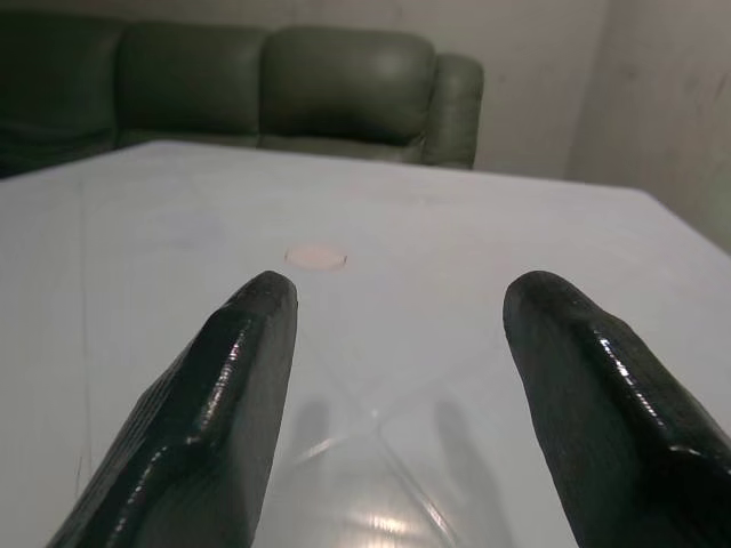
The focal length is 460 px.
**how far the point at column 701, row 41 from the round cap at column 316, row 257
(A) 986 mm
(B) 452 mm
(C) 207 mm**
A

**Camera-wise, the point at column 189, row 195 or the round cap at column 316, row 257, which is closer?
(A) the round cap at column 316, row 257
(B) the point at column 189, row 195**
A

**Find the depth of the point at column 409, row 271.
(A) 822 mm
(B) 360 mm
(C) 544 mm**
B

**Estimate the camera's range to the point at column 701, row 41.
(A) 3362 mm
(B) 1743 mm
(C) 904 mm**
C

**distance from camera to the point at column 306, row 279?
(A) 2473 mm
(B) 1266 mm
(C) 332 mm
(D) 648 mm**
C

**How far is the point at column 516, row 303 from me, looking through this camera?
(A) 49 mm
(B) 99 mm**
B

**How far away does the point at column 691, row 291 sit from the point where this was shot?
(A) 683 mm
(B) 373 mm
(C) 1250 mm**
B

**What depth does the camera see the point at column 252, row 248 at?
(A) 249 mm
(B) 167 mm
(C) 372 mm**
C

